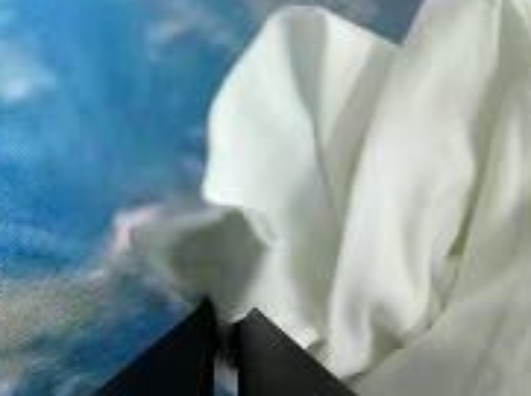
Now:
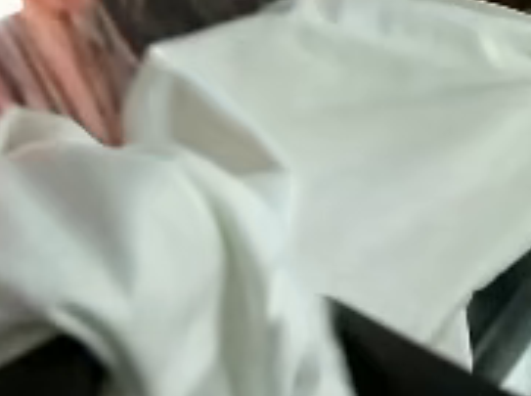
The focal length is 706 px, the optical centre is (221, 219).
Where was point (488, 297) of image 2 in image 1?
out of view
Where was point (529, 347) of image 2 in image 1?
out of view
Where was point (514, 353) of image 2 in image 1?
out of view
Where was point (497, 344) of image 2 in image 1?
out of view
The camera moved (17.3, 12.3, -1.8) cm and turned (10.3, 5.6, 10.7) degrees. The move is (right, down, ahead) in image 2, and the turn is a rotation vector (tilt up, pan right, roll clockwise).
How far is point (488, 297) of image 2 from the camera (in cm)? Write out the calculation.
Same point in image 1: out of view, so can't triangulate
Depth by eye ≈ 56.6 cm
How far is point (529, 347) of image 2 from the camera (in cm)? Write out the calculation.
Same point in image 1: out of view, so can't triangulate
Depth by eye ≈ 58.0 cm
